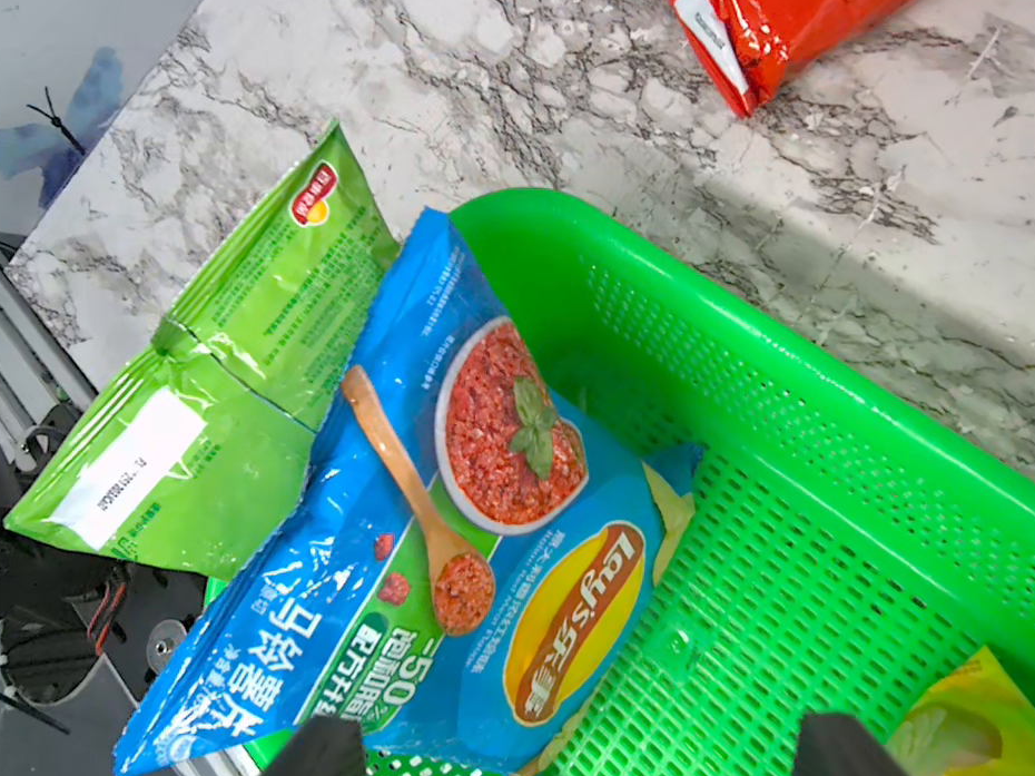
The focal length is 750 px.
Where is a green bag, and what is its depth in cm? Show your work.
Position in the image: (170, 480)
Edges: (112, 556), (384, 220)
Span in the image = sqrt((384 - 112)**2 + (556 - 220)**2) = 432 px
True span ~ 14.5 cm
Distance from the camera = focal length * true span / span in the image = 750 * 14.5 / 432 = 25.2 cm
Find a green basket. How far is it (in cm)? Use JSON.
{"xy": [876, 555], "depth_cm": 34.8}
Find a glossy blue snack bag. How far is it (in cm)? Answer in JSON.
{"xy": [460, 661], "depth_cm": 24.5}
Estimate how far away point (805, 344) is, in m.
0.288
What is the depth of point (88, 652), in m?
0.447
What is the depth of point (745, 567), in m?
0.366
